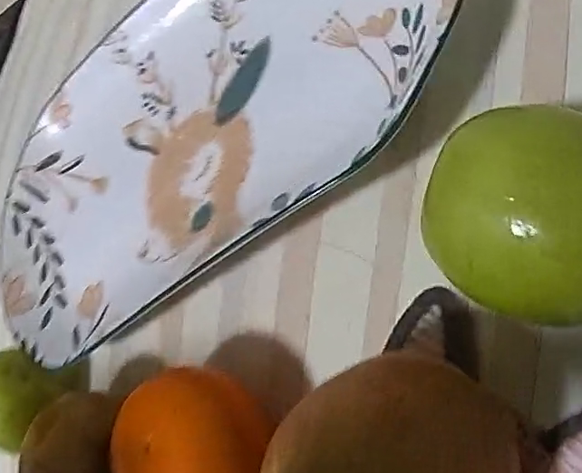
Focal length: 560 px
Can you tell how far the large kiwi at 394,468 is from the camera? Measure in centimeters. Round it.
11cm.
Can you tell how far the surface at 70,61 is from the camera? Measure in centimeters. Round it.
36cm.
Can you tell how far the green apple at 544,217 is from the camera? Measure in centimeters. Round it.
11cm.
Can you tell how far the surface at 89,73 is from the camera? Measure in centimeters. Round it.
29cm.
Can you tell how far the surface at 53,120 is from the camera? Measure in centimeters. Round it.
31cm.
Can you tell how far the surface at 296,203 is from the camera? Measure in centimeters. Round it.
18cm.
